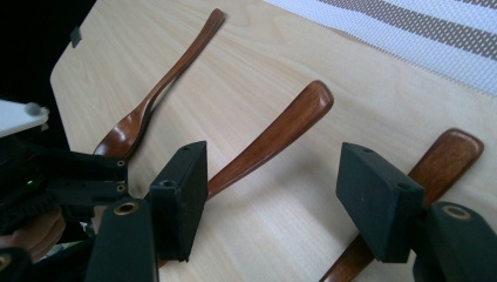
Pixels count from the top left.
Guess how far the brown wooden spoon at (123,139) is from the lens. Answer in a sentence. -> I'd say 23.4 cm.
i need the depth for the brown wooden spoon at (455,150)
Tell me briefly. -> 10.7 cm.
